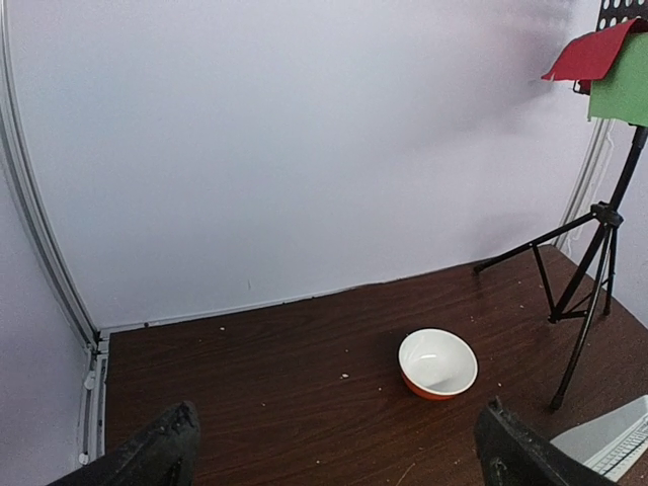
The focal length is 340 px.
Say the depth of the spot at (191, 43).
Roughly 13.2 inches from the viewpoint.

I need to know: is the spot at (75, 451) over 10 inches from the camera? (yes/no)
yes

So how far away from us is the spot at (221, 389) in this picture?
Close to 17.3 inches.

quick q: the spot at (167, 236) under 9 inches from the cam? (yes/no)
no

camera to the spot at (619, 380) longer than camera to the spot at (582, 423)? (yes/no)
yes

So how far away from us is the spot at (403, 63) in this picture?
Looks like 17.5 inches.

